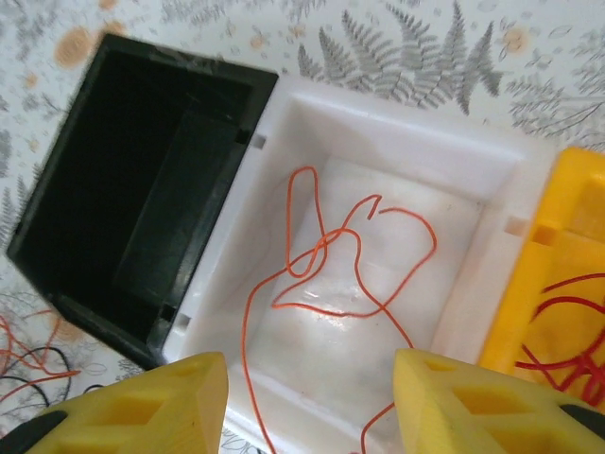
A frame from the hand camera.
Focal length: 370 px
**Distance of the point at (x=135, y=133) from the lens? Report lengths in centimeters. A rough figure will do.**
25 centimeters.

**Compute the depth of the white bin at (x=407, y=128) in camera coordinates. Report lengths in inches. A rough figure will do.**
About 6 inches.

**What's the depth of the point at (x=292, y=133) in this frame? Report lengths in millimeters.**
Approximately 179 millimeters.

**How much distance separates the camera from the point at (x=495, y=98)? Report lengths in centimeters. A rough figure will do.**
22 centimeters or so.

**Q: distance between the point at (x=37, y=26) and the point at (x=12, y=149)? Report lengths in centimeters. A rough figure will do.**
I'd say 12 centimeters.

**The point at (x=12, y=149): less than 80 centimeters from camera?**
yes

